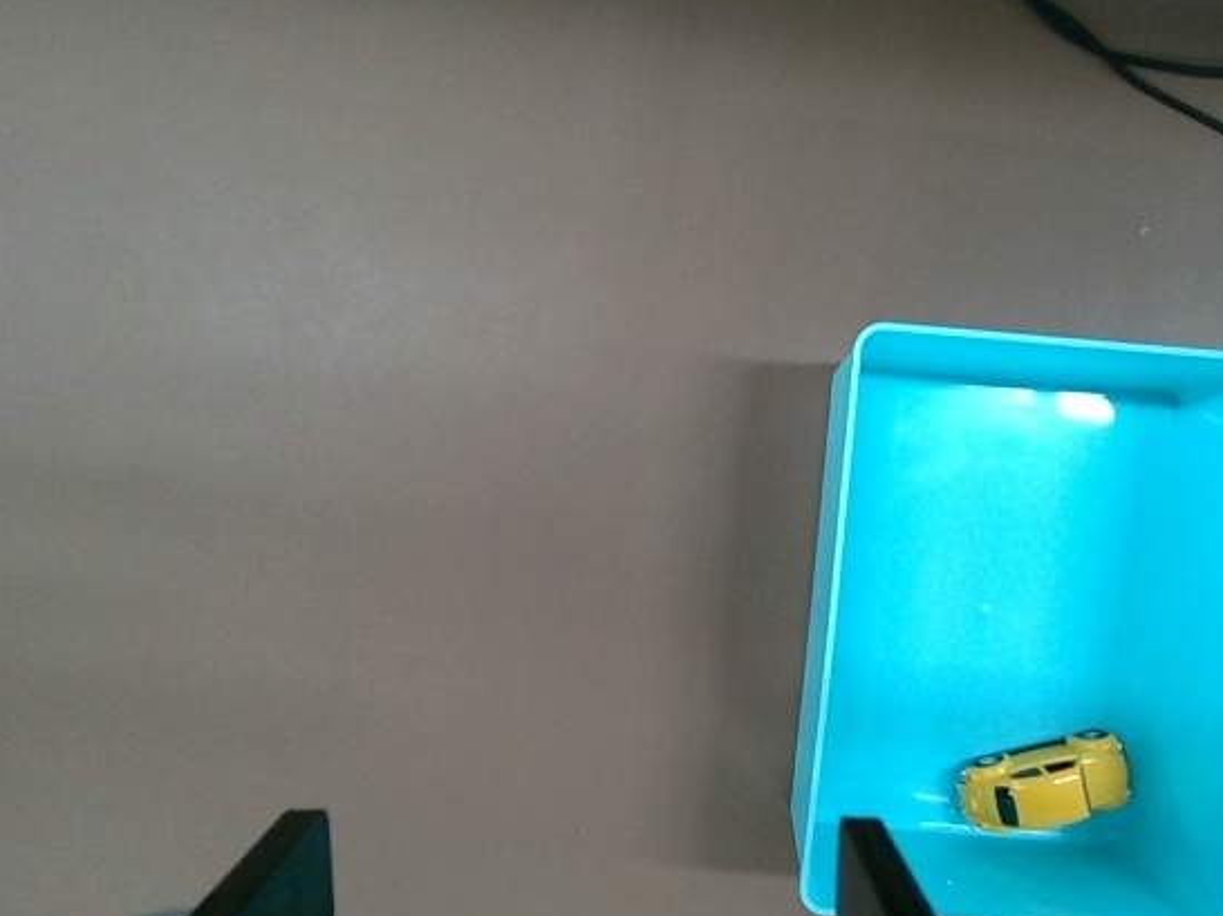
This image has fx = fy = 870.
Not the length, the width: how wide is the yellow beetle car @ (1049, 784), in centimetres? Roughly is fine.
5cm.
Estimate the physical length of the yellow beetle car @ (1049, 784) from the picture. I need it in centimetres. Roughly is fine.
10cm.
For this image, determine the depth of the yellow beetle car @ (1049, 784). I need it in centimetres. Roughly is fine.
53cm.
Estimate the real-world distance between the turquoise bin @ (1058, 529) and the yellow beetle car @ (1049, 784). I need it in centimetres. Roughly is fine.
16cm.
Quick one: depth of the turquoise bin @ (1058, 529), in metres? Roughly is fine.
0.55m.
